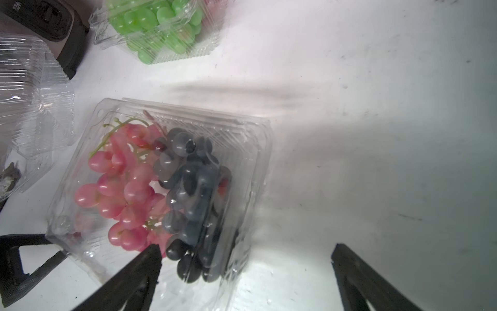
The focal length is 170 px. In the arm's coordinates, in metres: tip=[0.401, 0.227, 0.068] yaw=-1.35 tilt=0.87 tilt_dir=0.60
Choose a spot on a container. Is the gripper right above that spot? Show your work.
Container: at (166, 30)
Going straight down, the gripper lands at: (274, 241)
Gap right in the image ~ -0.091 m
Gap up in the image ~ 0.192 m
Image right, in the arm's axes = (cos(yaw), sin(yaw)) = (cos(-1.35), sin(-1.35)) = (0.219, -0.976)
Image up, in the arm's axes = (-sin(yaw), cos(yaw)) = (0.976, 0.219)
Move = gap right * image right + gap up * image up = -0.091 * (0.219, -0.976) + 0.192 * (0.976, 0.219) = (0.167, 0.131) m
New position = tip + move = (0.401, 0.227) + (0.167, 0.131) = (0.568, 0.358) m
Length of the move = sqrt(0.167**2 + 0.131**2) = 0.212 m
Lined up (within 0.02 m)? 0.212 >= 0.02, so no
